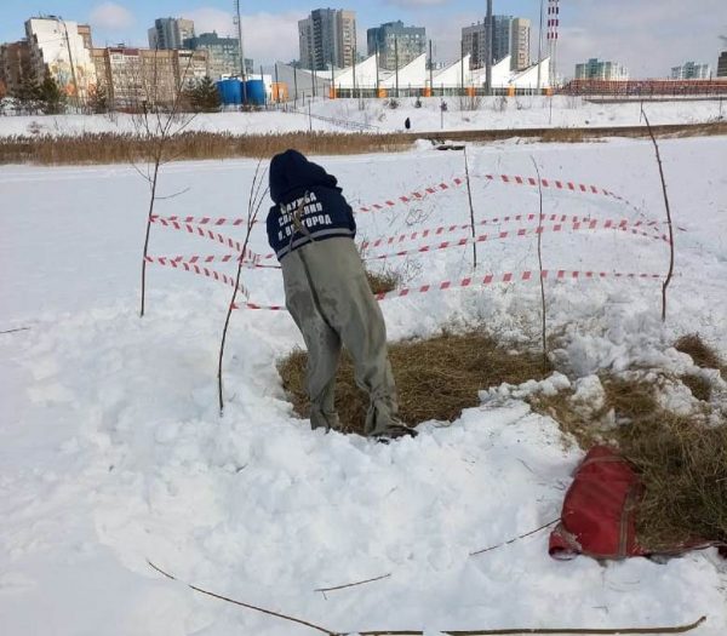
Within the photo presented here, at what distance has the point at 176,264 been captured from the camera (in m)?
7.04

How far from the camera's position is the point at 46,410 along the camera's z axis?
4.12m

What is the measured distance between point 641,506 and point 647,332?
86.5 inches

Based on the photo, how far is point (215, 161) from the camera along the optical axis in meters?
19.6

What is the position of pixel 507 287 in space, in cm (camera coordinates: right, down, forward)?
(139, -29, 593)

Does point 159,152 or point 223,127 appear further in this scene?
point 223,127

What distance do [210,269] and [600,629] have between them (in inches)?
239

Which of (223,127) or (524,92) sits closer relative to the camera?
(223,127)

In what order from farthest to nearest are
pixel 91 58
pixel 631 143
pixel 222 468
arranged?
pixel 91 58
pixel 631 143
pixel 222 468

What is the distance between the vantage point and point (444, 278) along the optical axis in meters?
6.73

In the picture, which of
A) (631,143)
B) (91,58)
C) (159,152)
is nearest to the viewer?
(159,152)

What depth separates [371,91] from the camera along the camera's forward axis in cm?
6644

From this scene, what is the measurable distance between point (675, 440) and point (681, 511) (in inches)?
18.5

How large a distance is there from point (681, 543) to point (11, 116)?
37.8 meters

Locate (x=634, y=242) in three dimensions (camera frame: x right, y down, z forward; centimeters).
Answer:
(347, -96, 784)

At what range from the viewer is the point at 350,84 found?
222ft

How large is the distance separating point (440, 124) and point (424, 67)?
1506 inches

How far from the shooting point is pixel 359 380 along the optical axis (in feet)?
11.9

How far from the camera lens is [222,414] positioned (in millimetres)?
3873

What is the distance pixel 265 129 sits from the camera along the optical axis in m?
34.1

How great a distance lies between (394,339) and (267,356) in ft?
3.82

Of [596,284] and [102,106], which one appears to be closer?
[596,284]

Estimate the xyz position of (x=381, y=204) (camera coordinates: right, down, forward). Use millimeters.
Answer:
(318, -2060, 11062)
